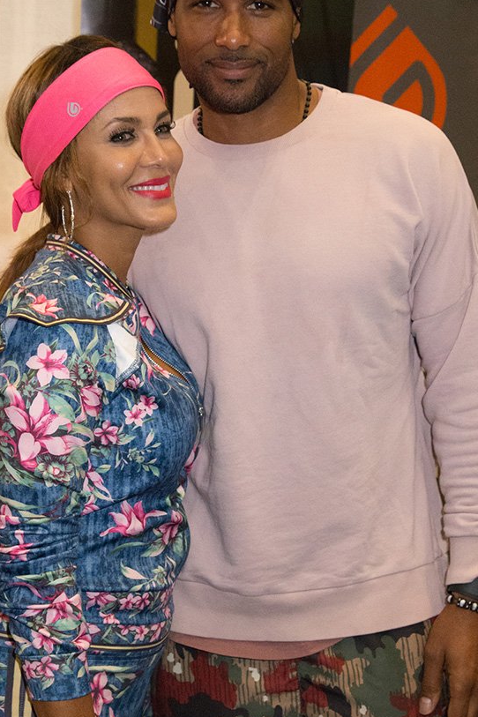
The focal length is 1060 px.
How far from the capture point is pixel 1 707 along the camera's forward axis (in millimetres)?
1369

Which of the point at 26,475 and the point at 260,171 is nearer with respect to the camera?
the point at 26,475

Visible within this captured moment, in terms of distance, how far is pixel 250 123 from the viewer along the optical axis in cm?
165

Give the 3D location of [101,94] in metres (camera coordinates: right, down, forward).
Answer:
(-0.19, -0.36, 1.44)

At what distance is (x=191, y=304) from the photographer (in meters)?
1.61

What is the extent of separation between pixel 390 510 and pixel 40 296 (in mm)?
636

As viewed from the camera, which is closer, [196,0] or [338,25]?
[196,0]

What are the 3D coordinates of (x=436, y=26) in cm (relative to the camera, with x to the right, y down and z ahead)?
(54, -90, 284)

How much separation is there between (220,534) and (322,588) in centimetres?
17

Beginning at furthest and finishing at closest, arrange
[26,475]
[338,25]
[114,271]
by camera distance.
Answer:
[338,25]
[114,271]
[26,475]

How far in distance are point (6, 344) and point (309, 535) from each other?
0.56m

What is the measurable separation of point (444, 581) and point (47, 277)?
79 cm

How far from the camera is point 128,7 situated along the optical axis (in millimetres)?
2343

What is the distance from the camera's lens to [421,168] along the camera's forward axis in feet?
5.18

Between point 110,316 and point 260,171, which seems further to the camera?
point 260,171

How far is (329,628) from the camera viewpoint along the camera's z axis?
158 cm

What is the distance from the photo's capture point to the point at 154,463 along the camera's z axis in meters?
1.40

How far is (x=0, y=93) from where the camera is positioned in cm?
246

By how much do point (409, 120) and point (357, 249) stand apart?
9.1 inches

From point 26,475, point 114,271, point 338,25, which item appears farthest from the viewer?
point 338,25

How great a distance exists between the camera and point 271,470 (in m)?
1.58

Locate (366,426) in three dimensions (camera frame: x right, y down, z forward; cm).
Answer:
(19, 10, 158)

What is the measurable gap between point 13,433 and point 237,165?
0.61 meters
